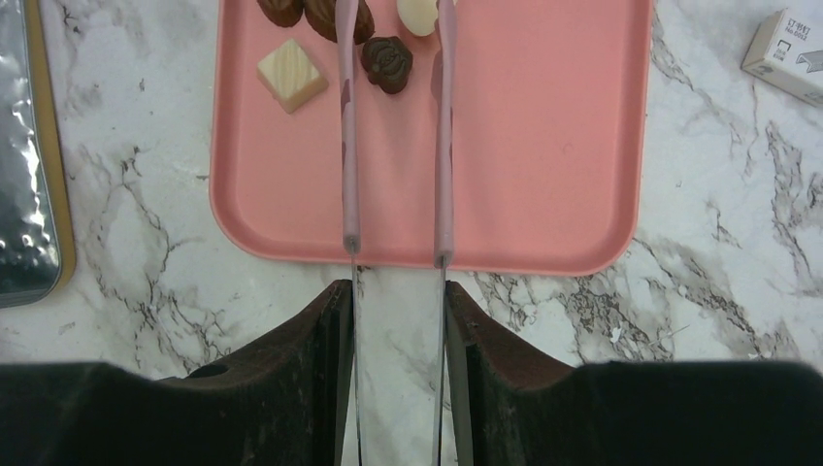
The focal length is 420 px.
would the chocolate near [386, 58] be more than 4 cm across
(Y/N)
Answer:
N.
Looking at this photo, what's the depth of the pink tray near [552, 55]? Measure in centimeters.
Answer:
Close to 22.8 cm.
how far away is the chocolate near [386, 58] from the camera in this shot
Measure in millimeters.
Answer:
I'd say 208 mm.
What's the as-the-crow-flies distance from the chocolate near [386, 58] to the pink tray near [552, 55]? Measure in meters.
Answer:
About 0.091 m.
